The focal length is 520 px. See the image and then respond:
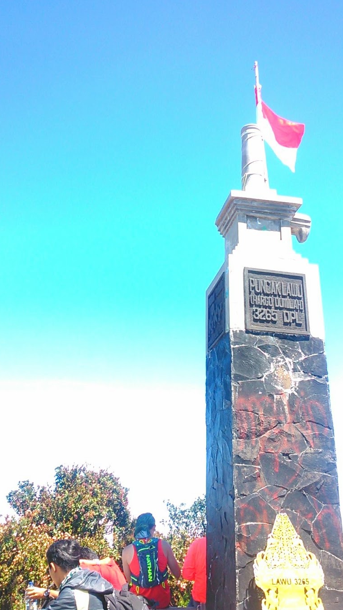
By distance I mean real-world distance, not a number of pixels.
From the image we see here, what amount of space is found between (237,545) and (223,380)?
1.69 m

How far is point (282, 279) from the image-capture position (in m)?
6.18

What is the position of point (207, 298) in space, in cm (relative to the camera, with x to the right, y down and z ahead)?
(48, -9, 694)

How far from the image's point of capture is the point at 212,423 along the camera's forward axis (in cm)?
605

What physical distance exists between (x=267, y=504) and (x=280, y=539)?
33cm

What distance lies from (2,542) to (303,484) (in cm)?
664

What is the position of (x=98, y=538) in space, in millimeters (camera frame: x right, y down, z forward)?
(-1922, 6158, 13665)

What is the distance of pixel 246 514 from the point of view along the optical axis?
5042 mm

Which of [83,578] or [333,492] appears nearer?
[83,578]

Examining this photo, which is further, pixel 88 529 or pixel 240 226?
pixel 88 529

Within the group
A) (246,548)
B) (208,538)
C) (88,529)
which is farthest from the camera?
(88,529)

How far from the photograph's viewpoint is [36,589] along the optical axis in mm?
3830

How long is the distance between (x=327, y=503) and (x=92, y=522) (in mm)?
12589

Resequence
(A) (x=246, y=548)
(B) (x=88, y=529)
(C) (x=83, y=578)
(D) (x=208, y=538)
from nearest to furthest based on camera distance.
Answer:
1. (C) (x=83, y=578)
2. (A) (x=246, y=548)
3. (D) (x=208, y=538)
4. (B) (x=88, y=529)

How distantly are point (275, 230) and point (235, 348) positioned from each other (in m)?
1.77

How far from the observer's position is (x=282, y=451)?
5381 mm

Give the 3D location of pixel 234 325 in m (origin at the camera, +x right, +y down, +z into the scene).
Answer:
(0.70, 0.23, 5.80)

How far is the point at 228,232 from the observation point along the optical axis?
6882mm

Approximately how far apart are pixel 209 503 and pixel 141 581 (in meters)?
1.11

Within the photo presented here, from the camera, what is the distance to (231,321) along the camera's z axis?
5.81m

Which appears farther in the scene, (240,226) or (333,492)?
(240,226)

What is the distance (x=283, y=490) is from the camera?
522cm

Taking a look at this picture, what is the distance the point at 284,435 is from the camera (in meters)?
5.45
